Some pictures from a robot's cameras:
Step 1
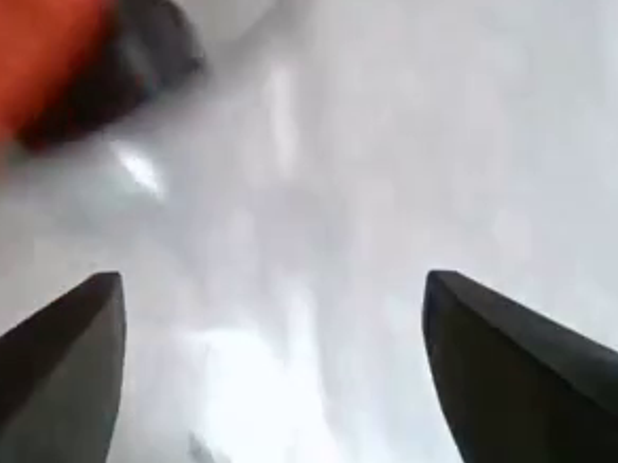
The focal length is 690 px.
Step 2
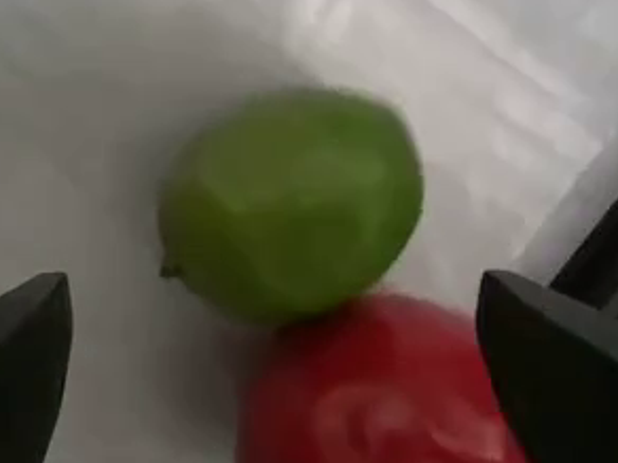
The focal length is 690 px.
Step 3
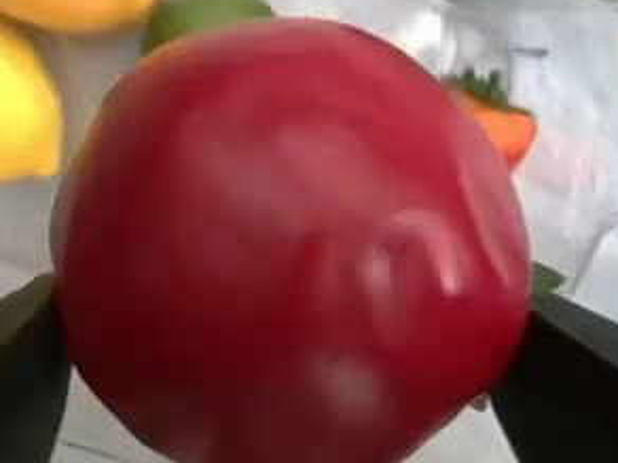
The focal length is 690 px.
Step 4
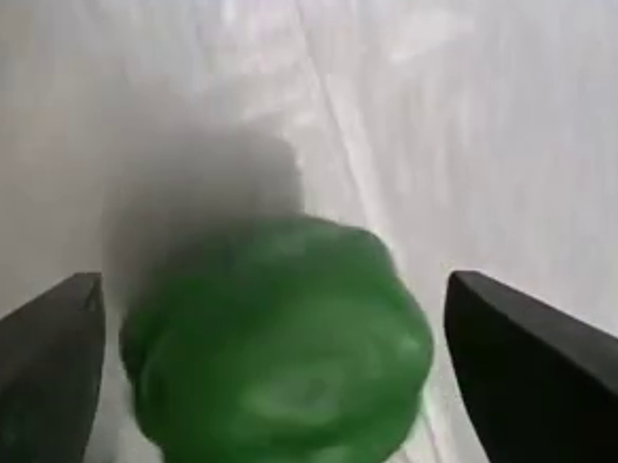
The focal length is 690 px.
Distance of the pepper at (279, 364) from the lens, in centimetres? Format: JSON {"value_cm": 16.1}
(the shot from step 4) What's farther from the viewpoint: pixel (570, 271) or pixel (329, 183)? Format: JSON {"value": "pixel (570, 271)"}
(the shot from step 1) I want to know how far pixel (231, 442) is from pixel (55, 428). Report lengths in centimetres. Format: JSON {"value_cm": 15.0}
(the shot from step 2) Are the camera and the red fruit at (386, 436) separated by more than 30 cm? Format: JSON {"value": false}
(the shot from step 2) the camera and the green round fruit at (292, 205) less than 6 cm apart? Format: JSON {"value": false}
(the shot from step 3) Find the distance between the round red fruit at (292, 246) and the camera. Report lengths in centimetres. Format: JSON {"value_cm": 7.6}
